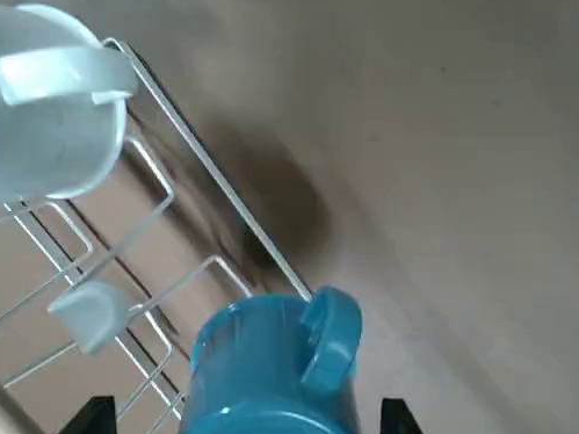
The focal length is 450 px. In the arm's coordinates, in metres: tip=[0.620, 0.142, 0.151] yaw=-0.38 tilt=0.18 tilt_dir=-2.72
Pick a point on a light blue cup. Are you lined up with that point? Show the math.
Light blue cup: at (273, 428)
Where the gripper would land: (250, 405)
Offset right in the image ≈ 0.010 m
Offset up in the image ≈ 0.003 m
Image right, in the arm's axes = (cos(yaw), sin(yaw)) = (cos(-0.38), sin(-0.38)) = (0.929, -0.371)
Image up, in the arm's axes = (-sin(yaw), cos(yaw)) = (0.371, 0.929)
Move = offset right · image right + offset up · image up = 0.010 · (0.929, -0.371) + 0.003 · (0.371, 0.929) = (0.010, -0.001) m
Goal = tip + move = (0.620, 0.142) + (0.010, -0.001) = (0.630, 0.141) m
Distance to move = √(0.010² + (-0.001)²) = 0.010 m
Lined up (within 0.02 m)? 0.010 < 0.02, so yes
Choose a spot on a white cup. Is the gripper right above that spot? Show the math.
White cup: at (6, 103)
Where the gripper would land: (250, 405)
Offset right in the image ≈ -0.067 m
Offset up in the image ≈ 0.099 m
Image right, in the arm's axes = (cos(yaw), sin(yaw)) = (cos(-0.38), sin(-0.38)) = (0.929, -0.371)
Image up, in the arm's axes = (-sin(yaw), cos(yaw)) = (0.371, 0.929)
Move = offset right · image right + offset up · image up = -0.067 · (0.929, -0.371) + 0.099 · (0.371, 0.929) = (-0.026, 0.117) m
Goal = tip + move = (0.620, 0.142) + (-0.026, 0.117) = (0.594, 0.259) m
Distance to move = √((-0.026)² + 0.117²) = 0.120 m
Lined up (within 0.02 m)? 0.120 ≥ 0.02, so no
